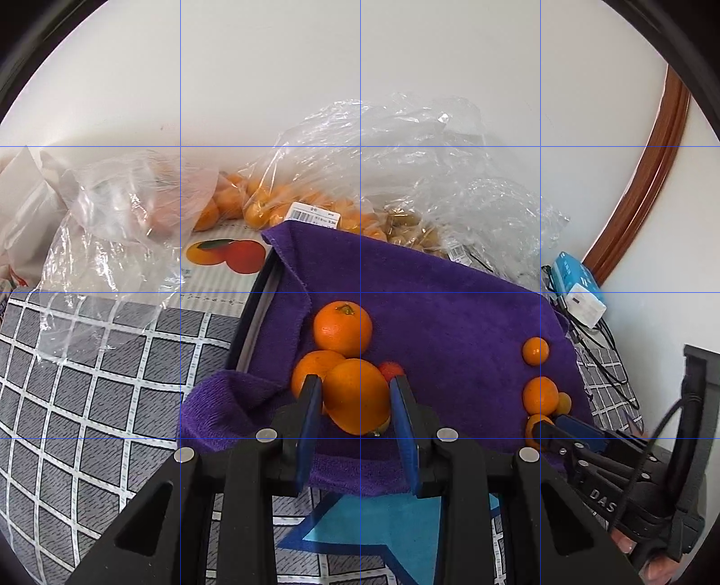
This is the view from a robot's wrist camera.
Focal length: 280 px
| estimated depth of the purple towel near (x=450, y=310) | 10.8 inches |
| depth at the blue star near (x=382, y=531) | 5.1 inches |
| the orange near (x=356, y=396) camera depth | 4.5 inches |
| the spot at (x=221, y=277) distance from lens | 9.1 inches |
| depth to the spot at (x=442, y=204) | 12.5 inches |
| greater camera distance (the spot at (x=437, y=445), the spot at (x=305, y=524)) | the spot at (x=305, y=524) |
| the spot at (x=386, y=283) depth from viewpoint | 10.6 inches |
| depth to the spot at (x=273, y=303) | 8.2 inches |
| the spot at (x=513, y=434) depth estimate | 7.6 inches |
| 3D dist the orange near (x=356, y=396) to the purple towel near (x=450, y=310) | 7.5 inches |
